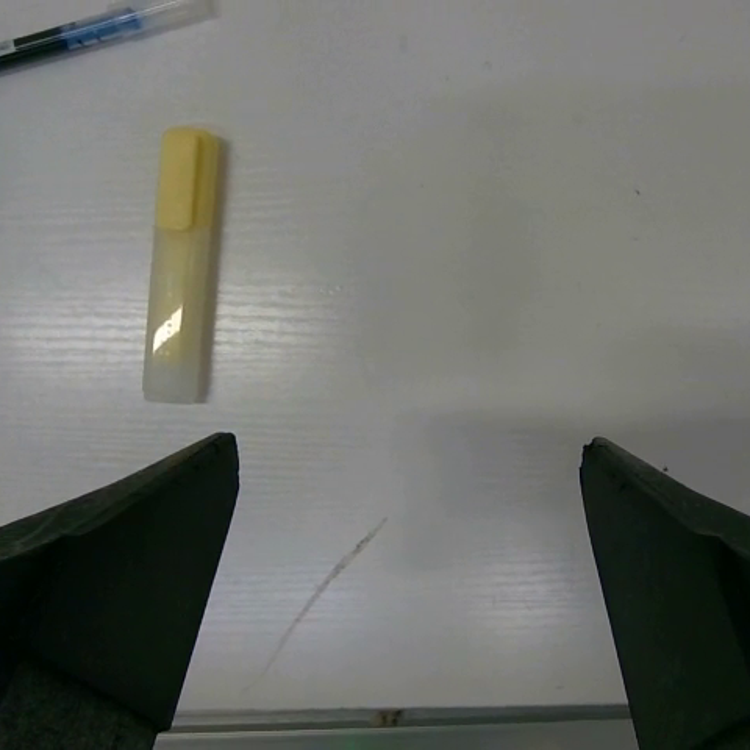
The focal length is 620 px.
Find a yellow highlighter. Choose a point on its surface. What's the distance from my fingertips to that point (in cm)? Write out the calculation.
Where the fingertips would meet: at (406, 449), depth ≈ 14.9 cm
Yellow highlighter: at (178, 311), depth ≈ 26.0 cm
Ahead = object depth - fingertip depth = 26.0 - 14.9 = 11.1 cm
Right of the fingertips ≈ -10.1 cm
Down from the fingertips ≈ -4.4 cm
Distance = √(ahead² + right² + down²) = √(11.1² + (-10.1)² + (-4.4)²) = 15.6 cm
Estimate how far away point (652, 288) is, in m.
0.27
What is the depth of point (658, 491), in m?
0.10
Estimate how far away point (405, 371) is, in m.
0.27
